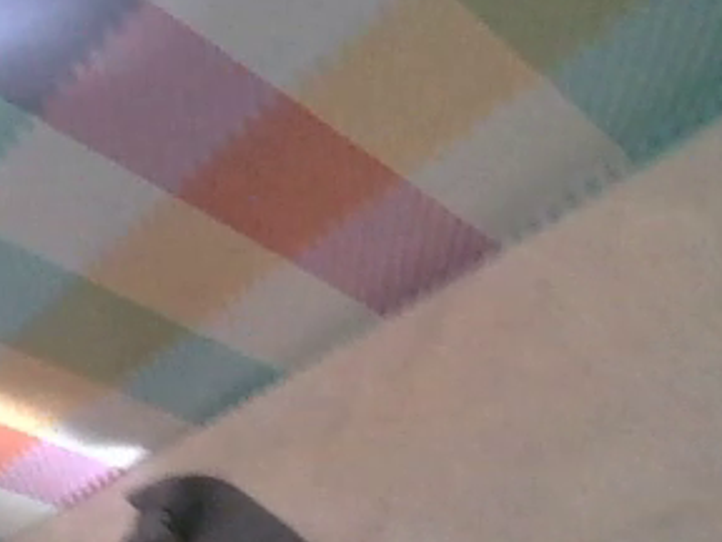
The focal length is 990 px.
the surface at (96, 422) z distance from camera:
70 cm
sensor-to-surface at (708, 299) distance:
49 cm
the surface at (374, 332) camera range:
63 cm
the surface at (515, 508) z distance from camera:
51 cm
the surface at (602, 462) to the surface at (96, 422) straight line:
37 cm
